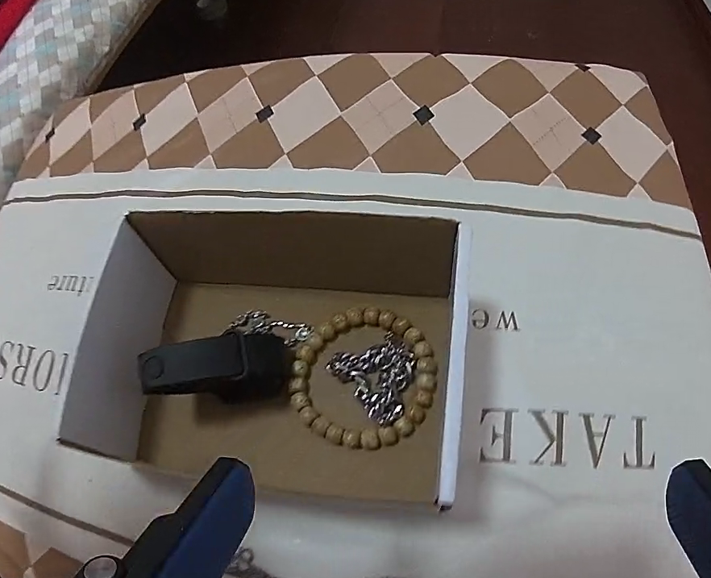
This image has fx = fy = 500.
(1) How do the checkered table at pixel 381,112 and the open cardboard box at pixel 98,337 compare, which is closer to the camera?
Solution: The open cardboard box is closer.
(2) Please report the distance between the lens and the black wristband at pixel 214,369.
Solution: Approximately 21.8cm.
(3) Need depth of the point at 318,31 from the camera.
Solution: 113.1cm, roughly.
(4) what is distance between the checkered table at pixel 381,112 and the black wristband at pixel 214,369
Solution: The distance is about 21.8cm.
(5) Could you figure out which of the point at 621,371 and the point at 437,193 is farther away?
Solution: The point at 437,193.
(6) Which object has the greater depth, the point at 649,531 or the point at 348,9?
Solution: I'd go with the point at 348,9.
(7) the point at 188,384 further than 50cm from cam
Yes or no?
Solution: No
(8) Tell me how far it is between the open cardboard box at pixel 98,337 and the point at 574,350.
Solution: Straight line: 24.7cm.
